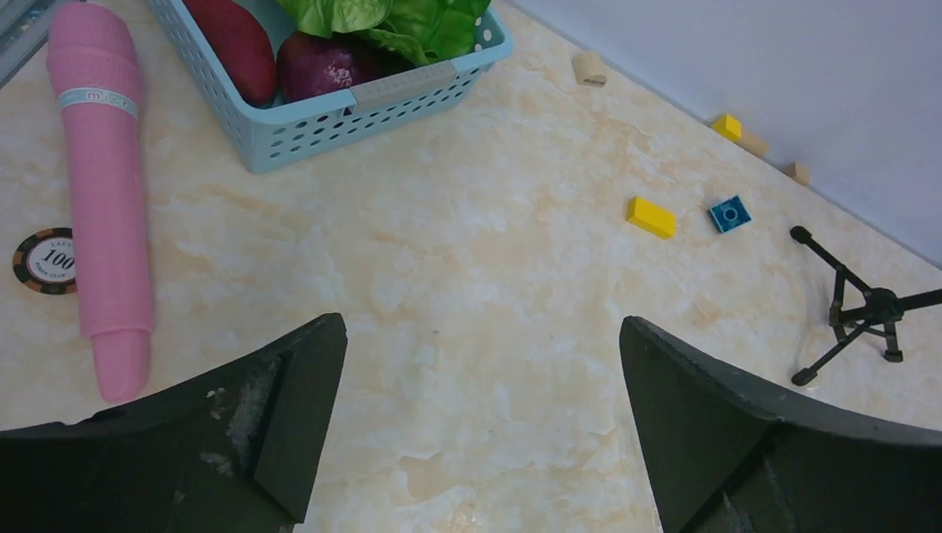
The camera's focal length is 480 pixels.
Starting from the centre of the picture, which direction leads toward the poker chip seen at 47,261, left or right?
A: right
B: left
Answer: B
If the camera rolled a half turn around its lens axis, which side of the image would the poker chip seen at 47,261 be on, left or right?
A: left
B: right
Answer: B
